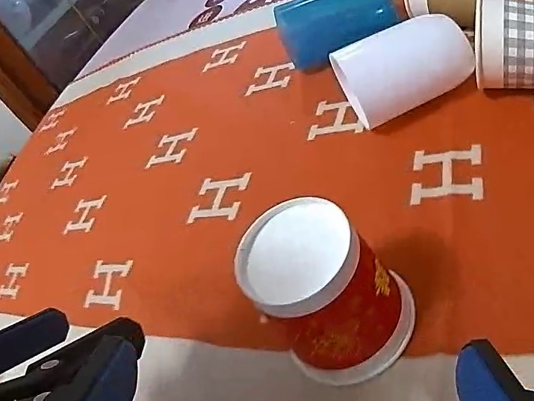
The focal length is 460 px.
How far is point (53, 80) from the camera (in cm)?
126.1
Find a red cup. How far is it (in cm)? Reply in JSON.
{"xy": [303, 265], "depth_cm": 18.7}
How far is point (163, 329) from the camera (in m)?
0.301
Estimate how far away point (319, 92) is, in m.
0.384
